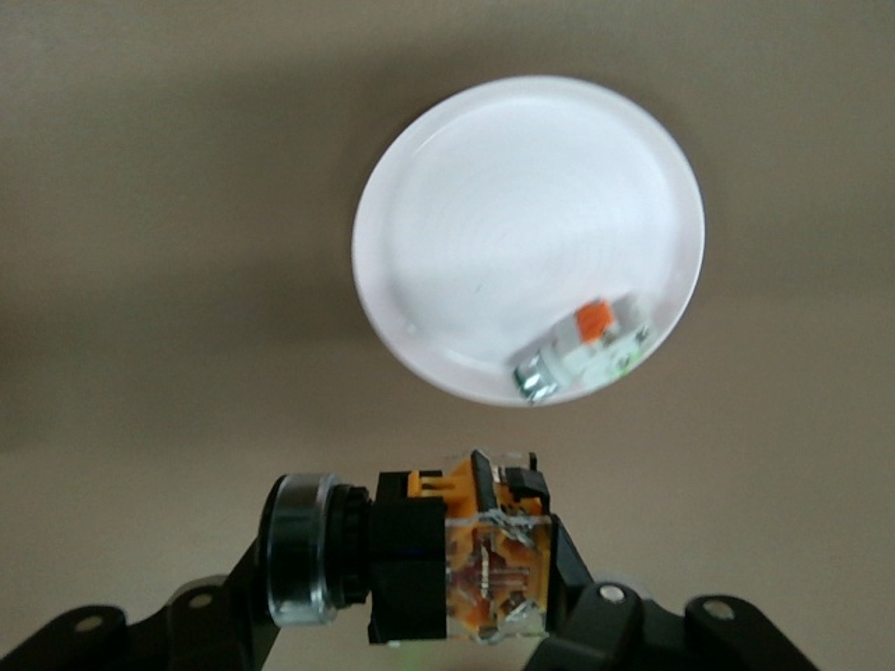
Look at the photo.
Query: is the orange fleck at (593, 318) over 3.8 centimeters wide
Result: No
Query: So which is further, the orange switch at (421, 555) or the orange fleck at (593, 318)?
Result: The orange fleck
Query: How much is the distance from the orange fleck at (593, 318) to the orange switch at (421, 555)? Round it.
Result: Around 0.21 meters
